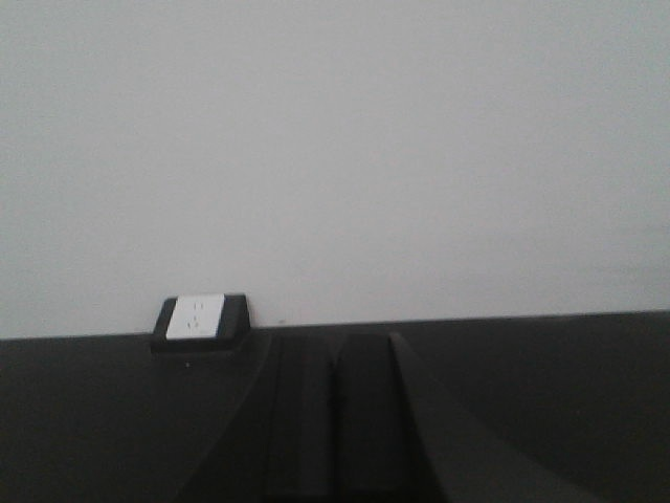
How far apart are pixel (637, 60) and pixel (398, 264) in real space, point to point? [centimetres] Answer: About 44 cm apart.
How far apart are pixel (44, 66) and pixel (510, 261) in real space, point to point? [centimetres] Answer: About 80 cm apart.
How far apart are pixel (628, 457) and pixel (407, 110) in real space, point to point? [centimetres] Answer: About 52 cm apart.
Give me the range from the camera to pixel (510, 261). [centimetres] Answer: 82 cm, roughly.
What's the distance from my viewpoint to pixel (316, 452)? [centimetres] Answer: It's about 8 cm away.
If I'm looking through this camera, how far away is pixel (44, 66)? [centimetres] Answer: Maybe 83 cm.
